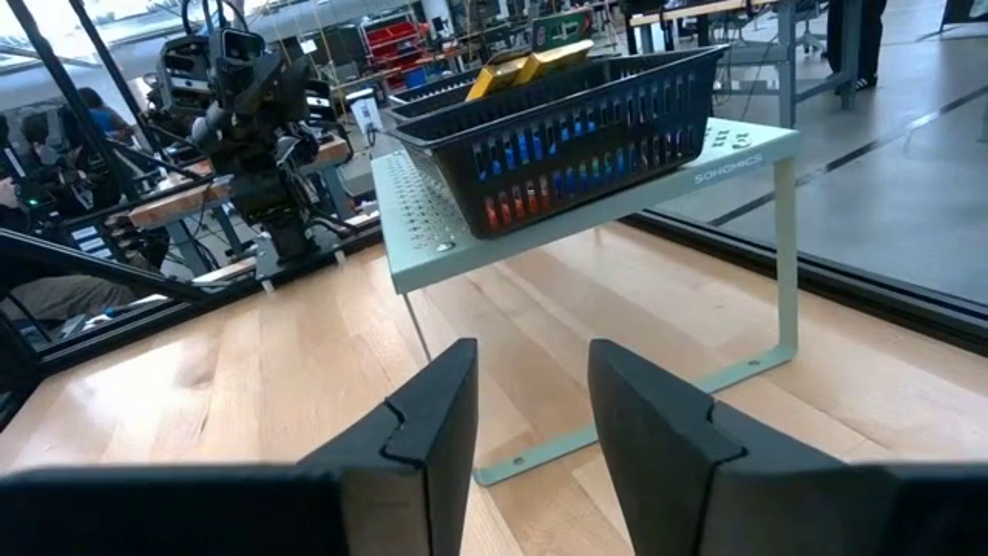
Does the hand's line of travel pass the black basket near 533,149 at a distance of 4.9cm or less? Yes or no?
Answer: Yes.
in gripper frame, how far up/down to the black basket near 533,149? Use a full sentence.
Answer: For the arm to point straight at the black basket near 533,149, its up/down shift in the gripper's own frame is 3.0cm up.
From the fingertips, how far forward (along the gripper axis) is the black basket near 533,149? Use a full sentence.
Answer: The gripper's remaining advance to be level with the black basket near 533,149 is 13.3cm.
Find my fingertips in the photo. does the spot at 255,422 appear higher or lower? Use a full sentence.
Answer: The spot at 255,422 is lower in the photo.
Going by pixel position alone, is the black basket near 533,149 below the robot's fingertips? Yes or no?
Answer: No.
